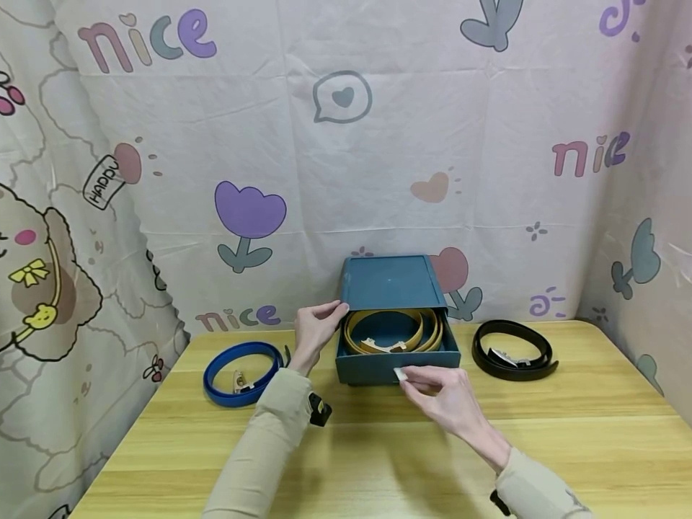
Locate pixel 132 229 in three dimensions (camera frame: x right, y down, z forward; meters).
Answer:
(-0.432, -0.068, 0.707)

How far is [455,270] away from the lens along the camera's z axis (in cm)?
76.1

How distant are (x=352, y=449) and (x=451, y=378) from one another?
0.272m

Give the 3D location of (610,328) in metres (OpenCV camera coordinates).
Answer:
(0.657, 0.191, 0.792)

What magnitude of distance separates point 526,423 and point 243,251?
661 mm

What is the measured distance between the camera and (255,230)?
2.360 ft

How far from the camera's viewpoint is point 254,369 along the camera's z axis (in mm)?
735

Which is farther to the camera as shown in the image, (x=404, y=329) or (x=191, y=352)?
(x=191, y=352)

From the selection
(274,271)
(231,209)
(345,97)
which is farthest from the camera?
(274,271)

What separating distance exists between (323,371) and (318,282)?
220mm

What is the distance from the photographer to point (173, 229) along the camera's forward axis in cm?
71.3

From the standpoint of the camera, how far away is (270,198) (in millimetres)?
684

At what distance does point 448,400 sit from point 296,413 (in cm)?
18.9

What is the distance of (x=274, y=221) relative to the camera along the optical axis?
0.706 metres

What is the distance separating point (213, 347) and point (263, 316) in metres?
0.134

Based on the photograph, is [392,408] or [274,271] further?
[274,271]

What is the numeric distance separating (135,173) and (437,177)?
1.885ft

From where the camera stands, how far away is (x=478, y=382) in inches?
26.52

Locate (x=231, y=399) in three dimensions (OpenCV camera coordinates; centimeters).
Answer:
(-22.4, 30.6, 67.2)

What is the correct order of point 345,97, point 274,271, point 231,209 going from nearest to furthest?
1. point 345,97
2. point 231,209
3. point 274,271

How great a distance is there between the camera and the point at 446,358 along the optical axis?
0.485 metres

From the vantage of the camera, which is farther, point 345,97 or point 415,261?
point 415,261

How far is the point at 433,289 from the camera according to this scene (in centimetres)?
61.1
